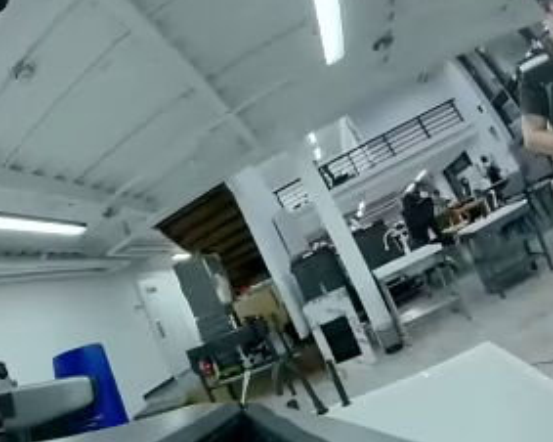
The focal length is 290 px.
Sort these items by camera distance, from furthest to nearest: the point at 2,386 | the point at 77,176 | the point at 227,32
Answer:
1. the point at 77,176
2. the point at 227,32
3. the point at 2,386

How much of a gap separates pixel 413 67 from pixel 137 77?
317.7cm

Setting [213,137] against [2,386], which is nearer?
[2,386]

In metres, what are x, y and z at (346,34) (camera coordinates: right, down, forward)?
(0.696, -1.797, 2.644)

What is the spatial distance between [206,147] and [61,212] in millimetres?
1898

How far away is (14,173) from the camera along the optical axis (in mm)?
1986

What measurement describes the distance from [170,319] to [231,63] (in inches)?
175.99

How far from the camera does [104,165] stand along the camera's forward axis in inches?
106.74

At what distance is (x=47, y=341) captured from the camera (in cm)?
298.9

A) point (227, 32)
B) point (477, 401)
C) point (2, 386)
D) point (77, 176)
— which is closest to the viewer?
point (2, 386)

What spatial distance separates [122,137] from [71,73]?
0.91 meters

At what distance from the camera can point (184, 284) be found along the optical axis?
3953 mm

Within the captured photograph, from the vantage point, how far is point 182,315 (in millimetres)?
5430

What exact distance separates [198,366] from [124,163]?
2407 mm

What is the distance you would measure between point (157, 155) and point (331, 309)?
8.009 ft

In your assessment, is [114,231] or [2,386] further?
[114,231]

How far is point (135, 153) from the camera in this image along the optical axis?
2830mm

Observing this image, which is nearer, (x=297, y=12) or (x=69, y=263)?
(x=297, y=12)

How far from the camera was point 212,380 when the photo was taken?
3659 millimetres

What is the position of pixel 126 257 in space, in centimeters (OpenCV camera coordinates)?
(-246.4, 55.5, 442.0)

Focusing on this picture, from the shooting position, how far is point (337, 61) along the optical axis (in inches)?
118.81

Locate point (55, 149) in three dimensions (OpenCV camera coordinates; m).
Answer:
(-1.874, -0.673, 2.132)

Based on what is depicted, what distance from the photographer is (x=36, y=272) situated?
312.4 cm
